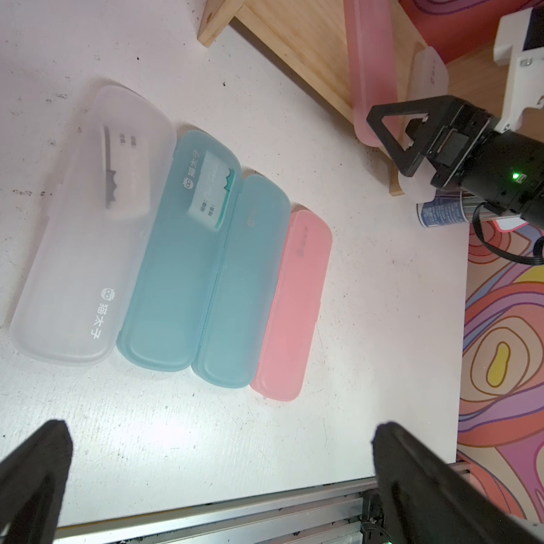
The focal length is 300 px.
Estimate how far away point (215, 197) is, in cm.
31.0
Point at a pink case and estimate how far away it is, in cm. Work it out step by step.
Location: (278, 382)
Edge pixels: (273, 398), (316, 216)
Span in the image = sqrt((316 - 273)**2 + (398 - 216)**2) = 187 px
Real span ~ 22.1 cm
Distance from the camera = focal length * real span / span in the image = 300 * 22.1 / 187 = 35.5 cm
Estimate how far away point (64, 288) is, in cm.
23.2
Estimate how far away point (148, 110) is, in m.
0.278
